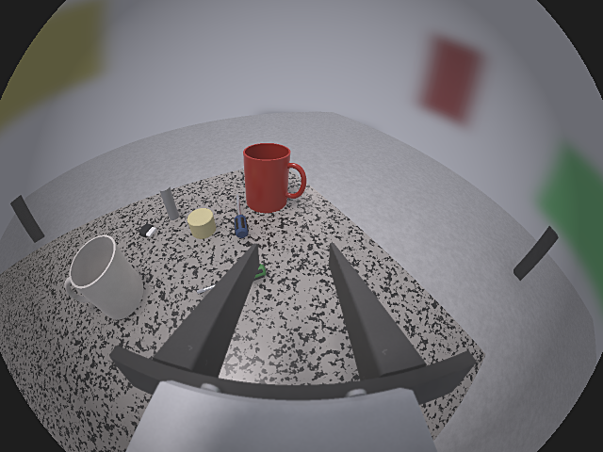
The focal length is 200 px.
Q1. I'm trying to figure out if the spot at [499, 265] or the cylinder at pixel [202, 223] is closer to the camera. Which?
A1. The cylinder at pixel [202, 223].

Q2. Find the distance between the plug at pixel [147, 231] and the mug at pixel [268, 177]. (Unit: m)
A2. 0.25 m.

Q3. What's the distance to the plug at pixel [147, 231] from the camera position? (Unit: m)
A3. 0.30 m.

Q4. Which one's further back, the spot at [227, 363] or the mug at pixel [268, 177]?
A4. The mug at pixel [268, 177].

